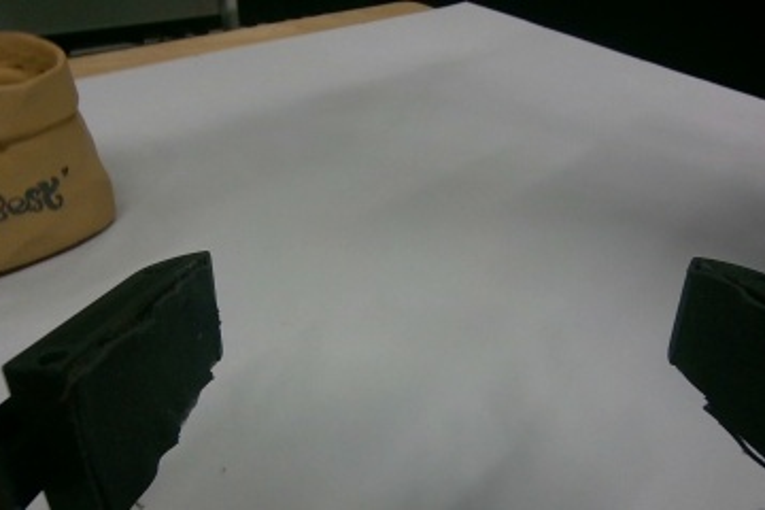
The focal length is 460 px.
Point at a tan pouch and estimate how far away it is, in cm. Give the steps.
Pixel: (30, 183)
Endpoints: (32, 37), (32, 260)
Size in pixels = 260 - 37 = 223 px
Physical size ≈ 9.8 cm
Distance from the camera = focal length × physical size / size in pixels = 460 × 9.8 / 223 = 20.2 cm
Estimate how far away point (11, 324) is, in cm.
18.2
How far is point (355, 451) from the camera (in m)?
0.158
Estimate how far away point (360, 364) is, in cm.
18.4
